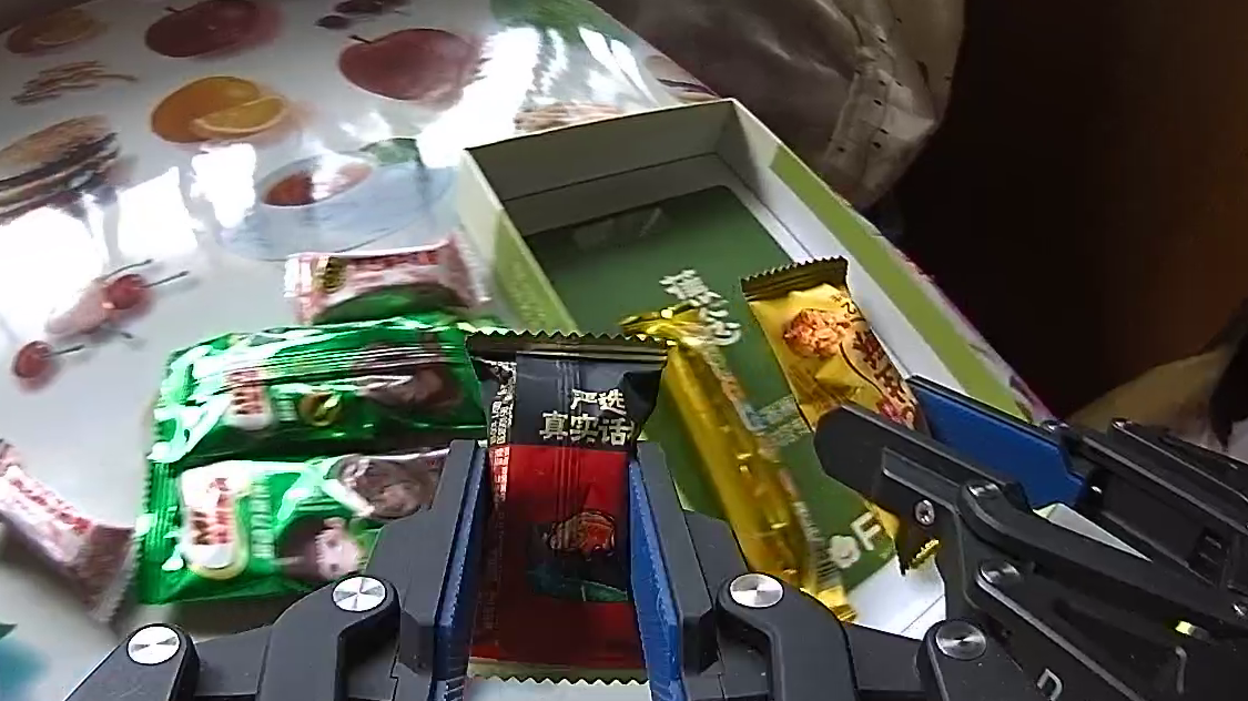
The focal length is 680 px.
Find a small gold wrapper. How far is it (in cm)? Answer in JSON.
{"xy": [759, 498], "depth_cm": 20.1}
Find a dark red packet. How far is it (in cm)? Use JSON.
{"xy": [567, 404], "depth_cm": 11.8}
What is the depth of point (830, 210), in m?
0.289
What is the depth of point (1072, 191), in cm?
69.7
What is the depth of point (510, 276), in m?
0.255
